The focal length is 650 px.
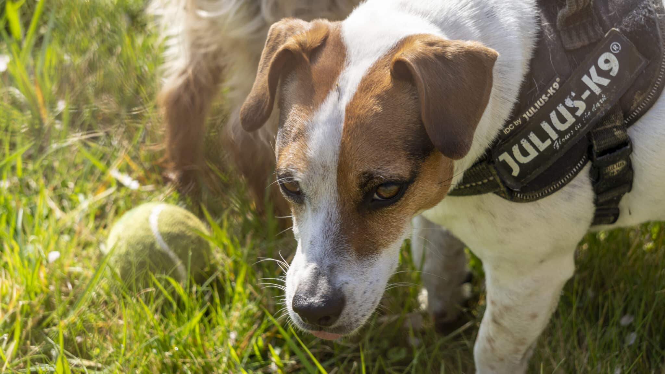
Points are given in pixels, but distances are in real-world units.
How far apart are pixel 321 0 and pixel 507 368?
161cm

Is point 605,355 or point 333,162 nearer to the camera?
point 333,162

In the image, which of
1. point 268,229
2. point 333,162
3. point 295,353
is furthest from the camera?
point 268,229

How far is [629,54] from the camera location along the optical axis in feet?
6.14

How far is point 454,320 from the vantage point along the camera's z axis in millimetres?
2898

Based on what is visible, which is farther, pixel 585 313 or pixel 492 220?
pixel 585 313

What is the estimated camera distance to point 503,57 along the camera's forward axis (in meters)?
1.93

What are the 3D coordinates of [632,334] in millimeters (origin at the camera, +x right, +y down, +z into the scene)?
(1194, 590, 2607)

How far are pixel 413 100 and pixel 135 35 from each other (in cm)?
298

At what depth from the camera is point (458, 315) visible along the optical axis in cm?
291

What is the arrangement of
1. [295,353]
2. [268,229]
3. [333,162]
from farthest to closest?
[268,229]
[295,353]
[333,162]

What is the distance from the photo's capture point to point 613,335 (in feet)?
8.47

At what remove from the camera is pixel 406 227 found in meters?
1.96

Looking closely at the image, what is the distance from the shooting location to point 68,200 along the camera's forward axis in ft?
11.3

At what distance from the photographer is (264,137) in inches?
115

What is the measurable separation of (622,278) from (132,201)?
2.42 m

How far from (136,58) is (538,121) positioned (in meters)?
2.79

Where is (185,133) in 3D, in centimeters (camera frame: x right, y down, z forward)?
(-74, -27, 327)

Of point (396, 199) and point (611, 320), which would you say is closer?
point (396, 199)

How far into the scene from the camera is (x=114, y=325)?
2639mm

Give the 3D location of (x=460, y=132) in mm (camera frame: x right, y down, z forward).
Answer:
(337, -145, 1727)

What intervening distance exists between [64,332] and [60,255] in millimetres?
476

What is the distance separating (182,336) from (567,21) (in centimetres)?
174
